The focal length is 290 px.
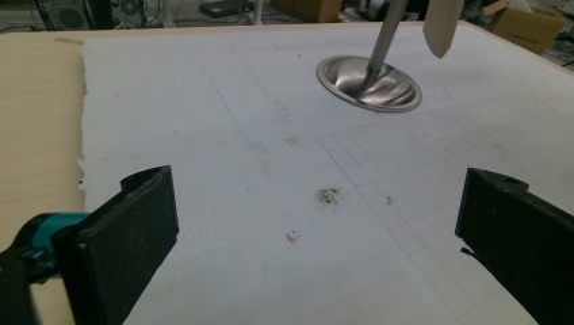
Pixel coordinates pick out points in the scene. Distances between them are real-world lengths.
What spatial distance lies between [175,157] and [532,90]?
0.564m

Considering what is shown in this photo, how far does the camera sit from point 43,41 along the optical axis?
0.402 m

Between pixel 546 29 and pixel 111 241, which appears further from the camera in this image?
pixel 546 29

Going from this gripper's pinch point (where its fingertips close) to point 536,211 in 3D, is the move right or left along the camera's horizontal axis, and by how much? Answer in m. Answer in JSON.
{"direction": "right", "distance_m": 0.042}

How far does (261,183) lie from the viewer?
254 mm

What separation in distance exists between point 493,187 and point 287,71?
0.359 metres

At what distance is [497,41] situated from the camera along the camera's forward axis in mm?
646

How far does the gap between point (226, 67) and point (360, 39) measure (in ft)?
0.885

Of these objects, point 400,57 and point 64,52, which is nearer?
point 64,52

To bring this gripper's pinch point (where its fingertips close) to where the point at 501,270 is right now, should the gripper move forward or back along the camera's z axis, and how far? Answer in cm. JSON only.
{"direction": "back", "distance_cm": 4.3}

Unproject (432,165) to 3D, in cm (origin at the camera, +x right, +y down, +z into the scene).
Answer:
(15.0, 0.4, 30.4)

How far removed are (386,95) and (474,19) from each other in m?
3.550

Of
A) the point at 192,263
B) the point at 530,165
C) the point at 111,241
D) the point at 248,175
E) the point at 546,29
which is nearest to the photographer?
the point at 111,241

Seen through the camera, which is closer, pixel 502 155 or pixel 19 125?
pixel 19 125

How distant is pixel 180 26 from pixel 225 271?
7.034 ft

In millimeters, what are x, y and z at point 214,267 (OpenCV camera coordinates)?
(-49, 70, 196)

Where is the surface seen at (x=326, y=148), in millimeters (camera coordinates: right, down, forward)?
(40, -14, 299)

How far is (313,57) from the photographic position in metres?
0.443

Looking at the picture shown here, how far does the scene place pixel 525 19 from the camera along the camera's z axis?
2.221 meters

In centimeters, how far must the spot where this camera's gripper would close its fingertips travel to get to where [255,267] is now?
11.2

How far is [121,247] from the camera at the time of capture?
64mm

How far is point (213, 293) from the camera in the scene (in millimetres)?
185

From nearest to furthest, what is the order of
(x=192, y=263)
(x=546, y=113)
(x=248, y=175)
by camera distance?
(x=192, y=263) → (x=248, y=175) → (x=546, y=113)

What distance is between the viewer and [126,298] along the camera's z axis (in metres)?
0.066

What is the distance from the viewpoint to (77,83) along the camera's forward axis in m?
0.344

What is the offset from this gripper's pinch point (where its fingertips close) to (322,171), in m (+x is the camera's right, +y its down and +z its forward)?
(0.023, 0.001, 0.162)

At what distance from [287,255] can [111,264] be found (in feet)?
0.526
